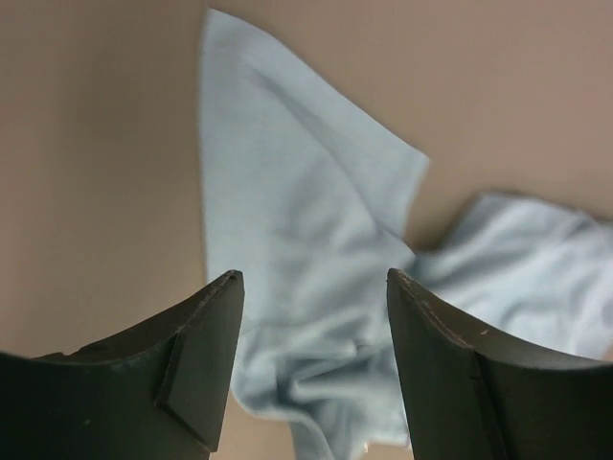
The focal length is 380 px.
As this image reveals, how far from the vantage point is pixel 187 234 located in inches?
9.43

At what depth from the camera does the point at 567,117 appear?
1.147ft

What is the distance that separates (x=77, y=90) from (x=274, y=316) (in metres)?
0.182

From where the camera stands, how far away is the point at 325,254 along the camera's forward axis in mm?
261

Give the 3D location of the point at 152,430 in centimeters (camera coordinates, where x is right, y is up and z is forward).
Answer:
(-3.0, -3.8, 7.0)

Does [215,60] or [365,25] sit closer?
[215,60]

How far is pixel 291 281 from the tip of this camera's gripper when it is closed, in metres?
0.117

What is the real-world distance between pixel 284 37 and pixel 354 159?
0.304ft

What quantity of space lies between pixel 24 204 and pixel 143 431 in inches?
7.50

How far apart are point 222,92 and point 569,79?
1.035ft

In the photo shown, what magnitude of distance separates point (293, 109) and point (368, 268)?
0.120m

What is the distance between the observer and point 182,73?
0.216 meters

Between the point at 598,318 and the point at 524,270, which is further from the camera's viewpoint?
the point at 598,318

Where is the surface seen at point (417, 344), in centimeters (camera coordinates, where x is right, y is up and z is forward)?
(3.0, -3.2, 10.5)

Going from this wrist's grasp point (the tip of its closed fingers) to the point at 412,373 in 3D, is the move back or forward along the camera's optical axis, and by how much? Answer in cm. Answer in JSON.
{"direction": "back", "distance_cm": 3.9}

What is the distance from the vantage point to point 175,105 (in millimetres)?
218

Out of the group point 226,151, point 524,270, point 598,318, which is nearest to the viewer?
point 226,151

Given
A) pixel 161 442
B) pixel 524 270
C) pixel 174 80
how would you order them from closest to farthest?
pixel 161 442, pixel 174 80, pixel 524 270

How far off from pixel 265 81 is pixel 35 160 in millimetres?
137

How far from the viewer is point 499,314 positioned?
0.359 meters

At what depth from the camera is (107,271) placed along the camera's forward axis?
0.226m

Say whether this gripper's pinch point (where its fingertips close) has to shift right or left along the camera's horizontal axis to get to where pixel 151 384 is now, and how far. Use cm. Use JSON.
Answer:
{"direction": "left", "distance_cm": 3.0}

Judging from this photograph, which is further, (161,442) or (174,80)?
(174,80)

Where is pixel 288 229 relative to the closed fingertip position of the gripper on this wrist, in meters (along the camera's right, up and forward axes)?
(-0.017, 0.020, 0.115)

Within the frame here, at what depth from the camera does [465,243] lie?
30.0 cm

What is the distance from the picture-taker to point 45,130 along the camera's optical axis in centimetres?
19.7

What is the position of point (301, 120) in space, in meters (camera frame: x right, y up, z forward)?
(-0.007, 0.073, 0.249)
